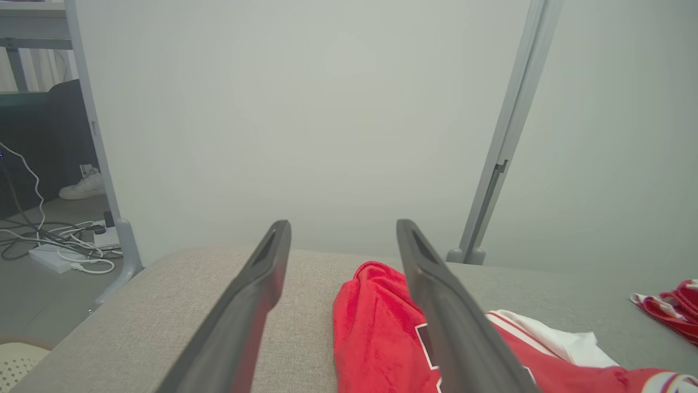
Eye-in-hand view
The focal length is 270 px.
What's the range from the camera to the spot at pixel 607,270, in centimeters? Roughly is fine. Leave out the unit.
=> 77
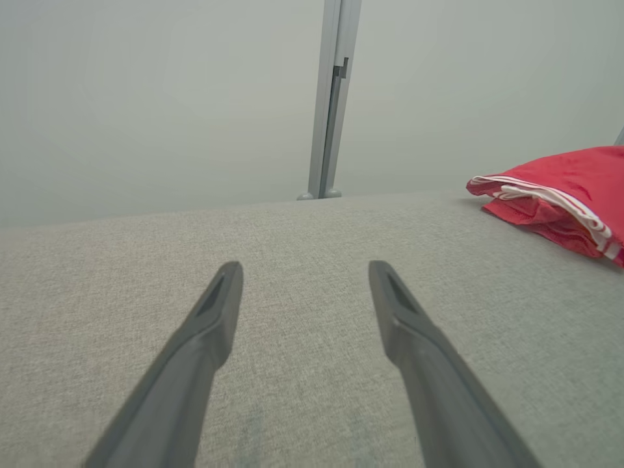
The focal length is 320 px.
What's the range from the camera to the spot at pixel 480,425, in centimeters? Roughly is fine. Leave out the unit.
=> 6
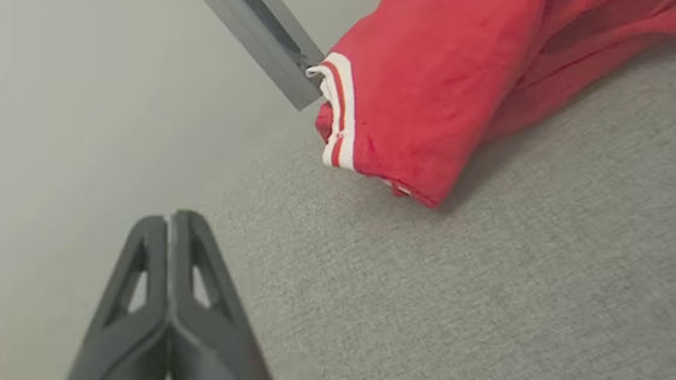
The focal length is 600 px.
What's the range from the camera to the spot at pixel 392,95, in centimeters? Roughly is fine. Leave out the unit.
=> 27
